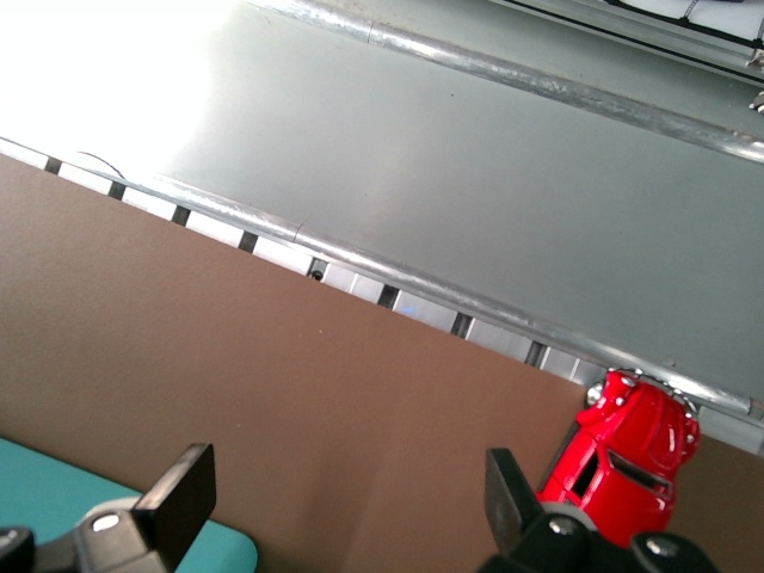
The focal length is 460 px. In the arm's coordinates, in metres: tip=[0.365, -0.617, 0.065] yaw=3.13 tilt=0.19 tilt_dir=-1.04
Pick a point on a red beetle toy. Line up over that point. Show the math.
Red beetle toy: pixel (626, 454)
Spot straight below the gripper: (376, 412)
Error right in the image ≈ 0.112 m
Error up in the image ≈ -0.012 m
Image right, in the arm's axes = (cos(yaw), sin(yaw)) = (cos(3.13), sin(3.13)) = (-1.000, 0.012)
Image up, in the arm's axes = (-sin(yaw), cos(yaw)) = (-0.012, -1.000)
Move = error right × image right + error up × image up = 0.112 × (-1.000, 0.012) + (-0.012) × (-0.012, -1.000) = (-0.112, 0.013) m
New position = tip + move = (0.365, -0.617) + (-0.112, 0.013) = (0.253, -0.604) m
Length of the move = √((-0.112)² + 0.013²) = 0.113 m
Lined up already (within 0.02 m)? 0.113 ≥ 0.02, so no
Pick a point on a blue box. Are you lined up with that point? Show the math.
Blue box: pixel (43, 492)
Spot straight below the gripper: (376, 412)
Error right in the image ≈ -0.150 m
Error up in the image ≈ -0.029 m
Image right, in the arm's axes = (cos(yaw), sin(yaw)) = (cos(3.13), sin(3.13)) = (-1.000, 0.012)
Image up, in the arm's axes = (-sin(yaw), cos(yaw)) = (-0.012, -1.000)
Move = error right × image right + error up × image up = -0.150 × (-1.000, 0.012) + (-0.029) × (-0.012, -1.000) = (0.150, 0.027) m
New position = tip + move = (0.365, -0.617) + (0.150, 0.027) = (0.515, -0.590) m
Length of the move = √(0.150² + 0.027²) = 0.152 m
Lined up (within 0.02 m)? 0.152 ≥ 0.02, so no
